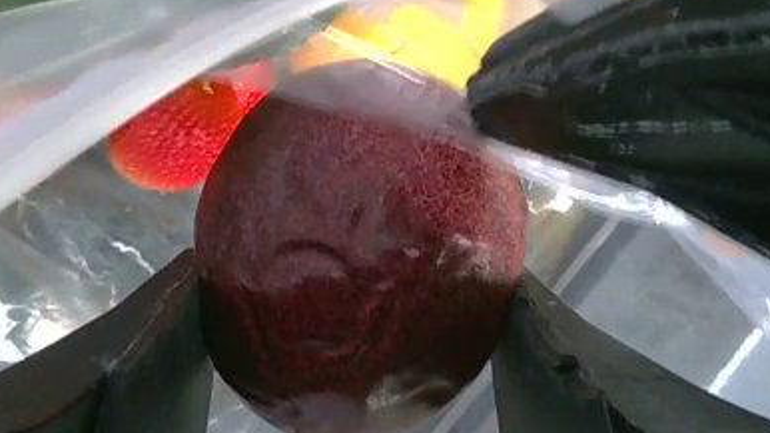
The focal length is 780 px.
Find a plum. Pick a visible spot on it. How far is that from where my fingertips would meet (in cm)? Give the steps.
Where the fingertips would meet: pixel (358, 270), depth ≈ 14.9 cm
Plum: pixel (362, 232), depth ≈ 10.6 cm
Forward = object depth − fingertip depth = 10.6 − 14.9 = -4.3 cm
Right of the fingertips ≈ 0.1 cm
Down from the fingertips ≈ -1.1 cm
Total distance = √(forward² + right² + down²) = √((-4.3)² + 0.1² + (-1.1)²) = 4.4 cm
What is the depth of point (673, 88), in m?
0.092
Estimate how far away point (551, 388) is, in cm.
9.9
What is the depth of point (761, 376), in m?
0.461
